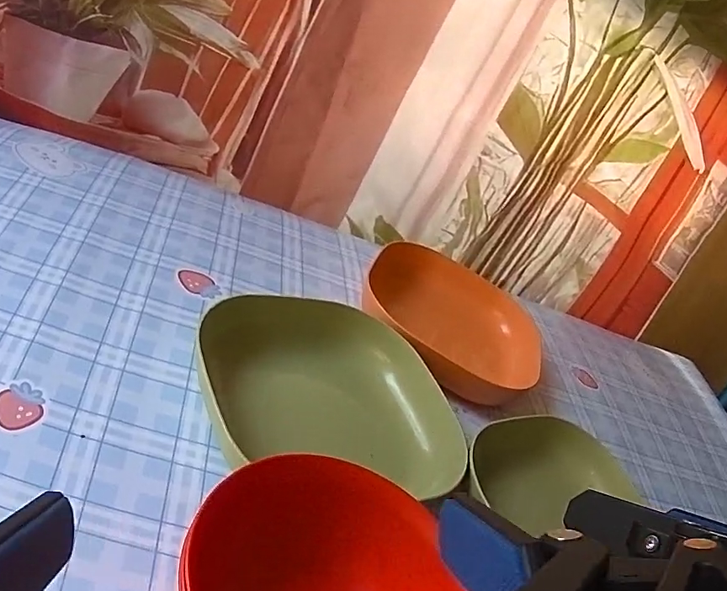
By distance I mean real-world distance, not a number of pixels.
* **dist point [641, 438] to point [447, 164]:** 0.324 metres
* **depth at point [61, 151]:** 0.461 metres
* **dist point [61, 151] to point [234, 416]:** 0.290 metres
* **depth at point [234, 416]:** 0.317 metres
* **point [519, 268] depth value:** 0.699 metres
* **which farther point [641, 438] vs point [66, 428]:** point [641, 438]
